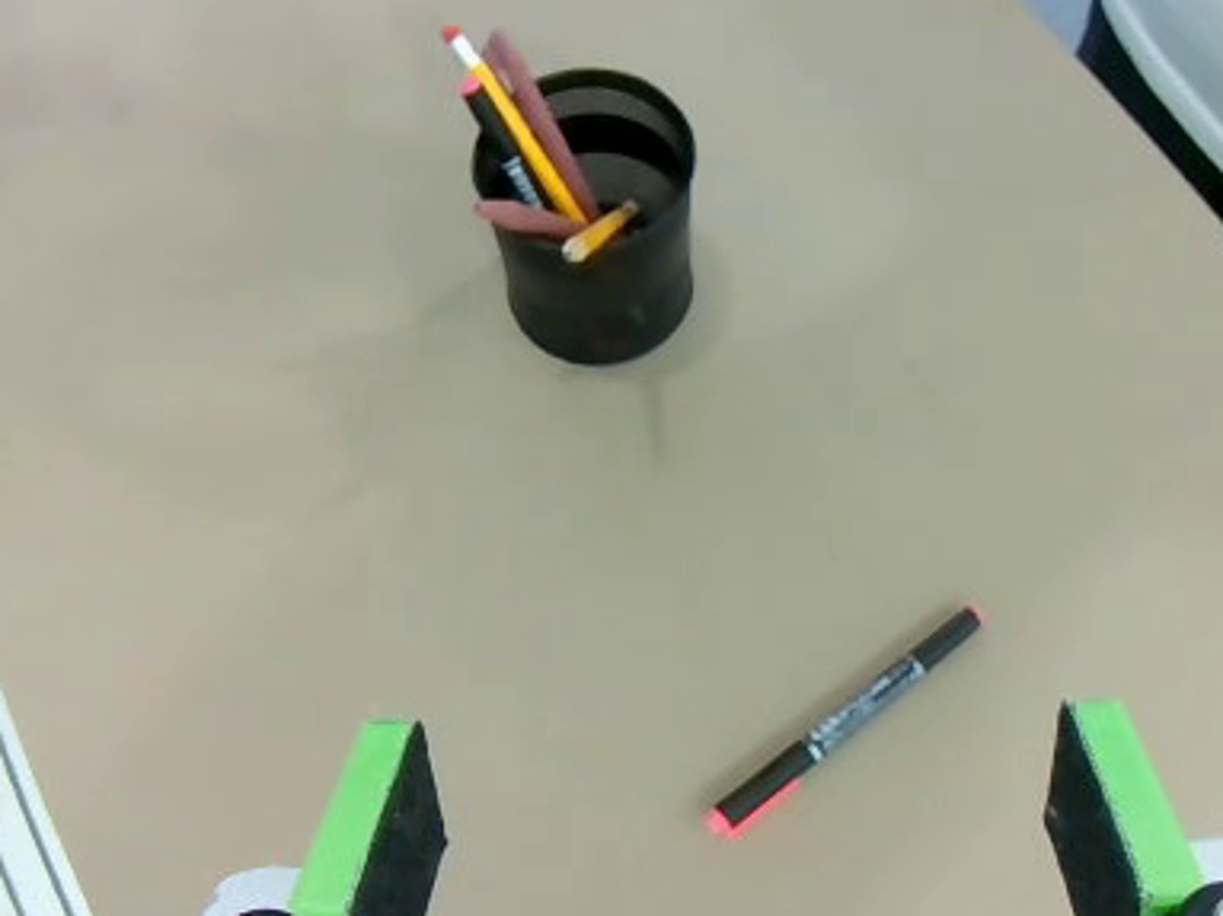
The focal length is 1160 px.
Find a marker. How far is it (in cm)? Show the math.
Position in the image: (777, 780)
Opposite edges: (713, 832), (980, 613)
Span in pixels = √((980 - 713)² + (832 - 613)²) = 345 px
Actual span ≈ 13.4 cm
Distance = focal length · actual span / span in pixels = 1160 · 13.4 / 345 = 45.1 cm
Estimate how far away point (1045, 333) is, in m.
0.505
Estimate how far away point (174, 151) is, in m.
0.531
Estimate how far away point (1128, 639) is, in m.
0.452
